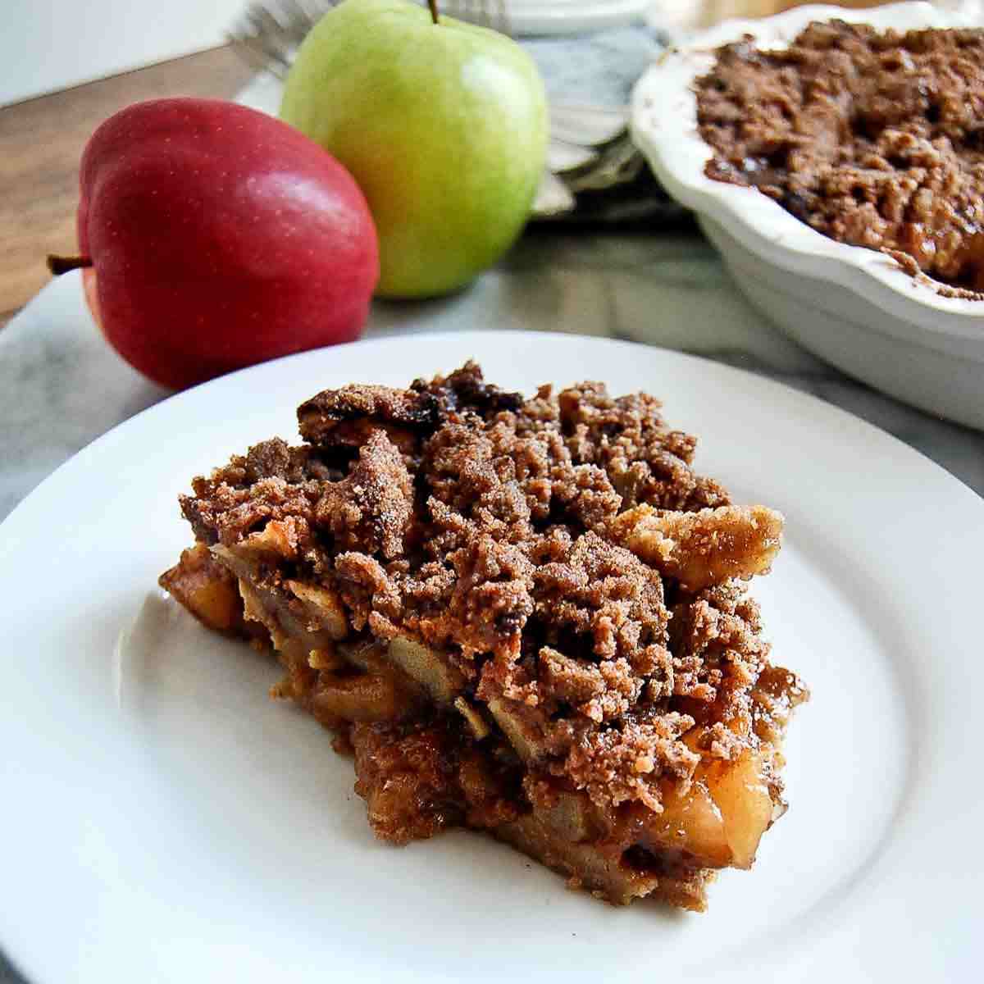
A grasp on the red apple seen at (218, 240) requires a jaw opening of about 8cm.
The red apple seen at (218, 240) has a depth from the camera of 45cm.
